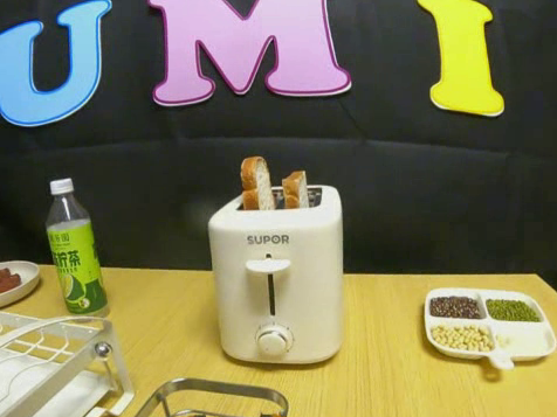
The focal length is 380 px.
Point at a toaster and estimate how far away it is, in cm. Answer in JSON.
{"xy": [274, 245], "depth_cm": 31.1}
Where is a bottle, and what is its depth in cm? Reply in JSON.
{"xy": [70, 230], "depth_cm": 43.3}
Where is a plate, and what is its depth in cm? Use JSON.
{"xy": [23, 269], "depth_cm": 66.6}
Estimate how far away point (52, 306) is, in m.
0.532
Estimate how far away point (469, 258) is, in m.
0.638
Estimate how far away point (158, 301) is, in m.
0.534
